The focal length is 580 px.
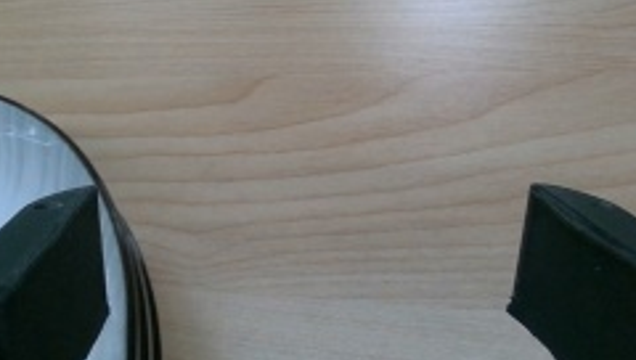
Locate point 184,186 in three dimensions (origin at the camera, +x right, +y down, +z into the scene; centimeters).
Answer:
(-4.3, 0.2, 18.3)

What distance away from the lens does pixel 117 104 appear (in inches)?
8.21

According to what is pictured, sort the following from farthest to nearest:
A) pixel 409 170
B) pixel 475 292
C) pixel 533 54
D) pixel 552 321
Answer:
1. pixel 533 54
2. pixel 409 170
3. pixel 475 292
4. pixel 552 321

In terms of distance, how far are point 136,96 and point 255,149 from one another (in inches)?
2.18

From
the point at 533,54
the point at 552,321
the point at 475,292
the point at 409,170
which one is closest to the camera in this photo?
the point at 552,321

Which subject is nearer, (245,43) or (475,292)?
(475,292)

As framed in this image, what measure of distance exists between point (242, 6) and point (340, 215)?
0.110 meters

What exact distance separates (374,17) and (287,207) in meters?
0.091

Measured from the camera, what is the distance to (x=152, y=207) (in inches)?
7.06

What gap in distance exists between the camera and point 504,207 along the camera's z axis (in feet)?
0.553

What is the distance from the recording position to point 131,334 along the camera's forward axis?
98 mm

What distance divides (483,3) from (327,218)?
10.9 centimetres

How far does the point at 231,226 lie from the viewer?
173mm

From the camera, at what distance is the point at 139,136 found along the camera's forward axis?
19.8 centimetres

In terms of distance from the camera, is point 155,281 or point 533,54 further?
point 533,54

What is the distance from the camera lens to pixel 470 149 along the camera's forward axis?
7.15 inches

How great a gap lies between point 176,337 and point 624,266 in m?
0.114

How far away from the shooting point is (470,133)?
18.5 centimetres

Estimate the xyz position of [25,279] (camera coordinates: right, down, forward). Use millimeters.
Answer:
(-35, 12, 66)

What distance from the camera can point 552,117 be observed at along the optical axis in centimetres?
18.6

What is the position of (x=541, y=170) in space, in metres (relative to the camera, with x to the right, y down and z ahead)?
(0.065, -0.003, 0.175)

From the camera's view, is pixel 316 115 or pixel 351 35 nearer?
pixel 316 115

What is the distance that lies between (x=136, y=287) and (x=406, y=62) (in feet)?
0.419
